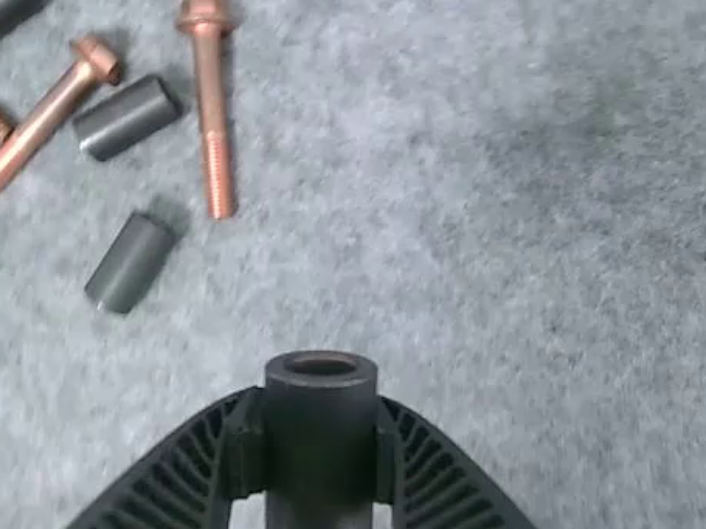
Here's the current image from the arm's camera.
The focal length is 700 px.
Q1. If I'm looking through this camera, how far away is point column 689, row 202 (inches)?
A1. Roughly 9.6 in.

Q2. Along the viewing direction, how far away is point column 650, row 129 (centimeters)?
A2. Roughly 24.4 cm.

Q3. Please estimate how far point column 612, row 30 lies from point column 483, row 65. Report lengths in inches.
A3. About 1.8 in.

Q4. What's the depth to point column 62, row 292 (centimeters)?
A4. It's 26.1 cm away.

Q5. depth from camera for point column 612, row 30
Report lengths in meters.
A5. Point column 612, row 30 sits about 0.246 m away.

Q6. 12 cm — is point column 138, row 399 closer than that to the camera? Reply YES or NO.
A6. NO

